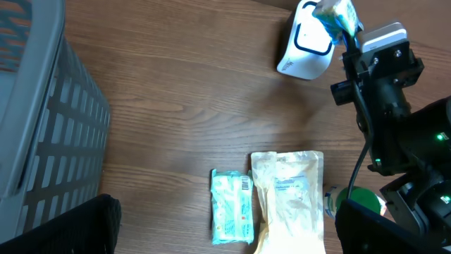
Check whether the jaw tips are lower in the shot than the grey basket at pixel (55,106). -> Yes.
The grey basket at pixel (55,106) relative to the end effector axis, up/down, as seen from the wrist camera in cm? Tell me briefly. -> Estimate: 0.7 centimetres up.
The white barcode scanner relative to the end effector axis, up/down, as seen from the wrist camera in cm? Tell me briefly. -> Estimate: 1.2 centimetres up.
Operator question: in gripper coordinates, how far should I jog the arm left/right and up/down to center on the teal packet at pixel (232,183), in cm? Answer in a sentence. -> The sideways and vertical offset from the gripper's axis to the teal packet at pixel (232,183) is 1.1 centimetres right and 19.4 centimetres down.
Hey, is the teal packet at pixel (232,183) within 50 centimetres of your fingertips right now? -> yes
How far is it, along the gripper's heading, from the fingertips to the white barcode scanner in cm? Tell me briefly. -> Around 36.3 centimetres to go.
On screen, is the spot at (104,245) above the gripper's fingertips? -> No.
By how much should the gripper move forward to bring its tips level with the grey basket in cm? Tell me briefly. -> 10.1 centimetres from the fingertips.
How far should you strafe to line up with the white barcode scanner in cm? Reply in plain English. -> 14.5 centimetres right to line up with the white barcode scanner.
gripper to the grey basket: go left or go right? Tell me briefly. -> The grey basket? left.
